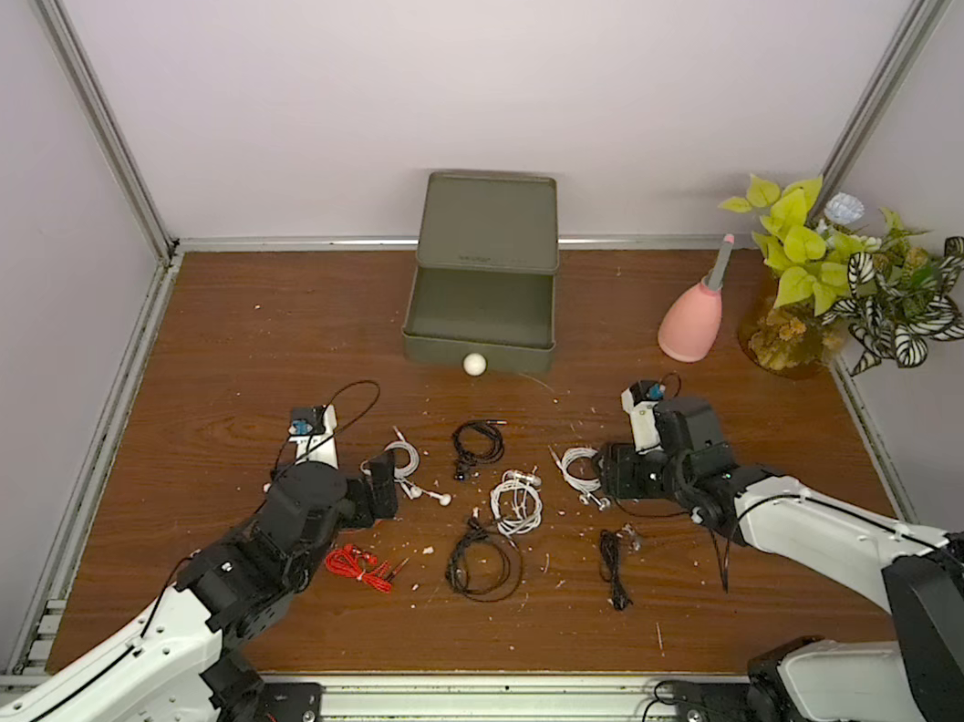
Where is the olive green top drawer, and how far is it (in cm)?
(482, 302), 94.7 cm
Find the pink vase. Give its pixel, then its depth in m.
(689, 327), 1.029 m
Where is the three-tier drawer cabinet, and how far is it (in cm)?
(485, 237), 95.5 cm
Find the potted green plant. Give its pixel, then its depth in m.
(831, 288), 0.850 m
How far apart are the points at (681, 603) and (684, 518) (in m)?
0.22
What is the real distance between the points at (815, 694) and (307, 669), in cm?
54.1
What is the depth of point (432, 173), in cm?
103.9
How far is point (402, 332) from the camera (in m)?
0.86
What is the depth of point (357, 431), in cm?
99.7
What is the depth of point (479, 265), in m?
0.93
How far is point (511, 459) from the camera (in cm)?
96.1
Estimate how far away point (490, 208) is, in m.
1.00
